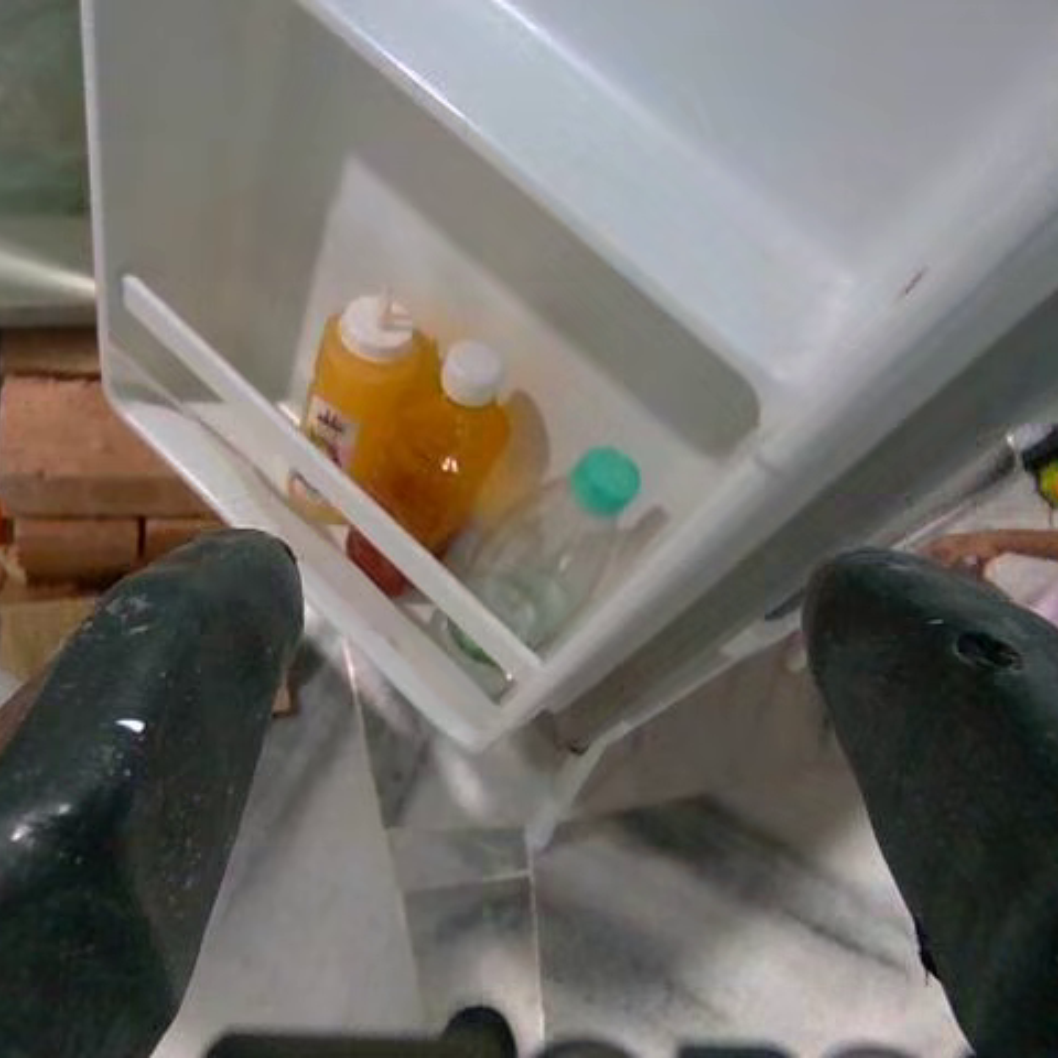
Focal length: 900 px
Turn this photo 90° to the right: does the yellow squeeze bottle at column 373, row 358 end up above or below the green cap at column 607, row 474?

Above

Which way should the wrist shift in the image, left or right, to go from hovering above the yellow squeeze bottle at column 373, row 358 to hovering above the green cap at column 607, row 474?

Right

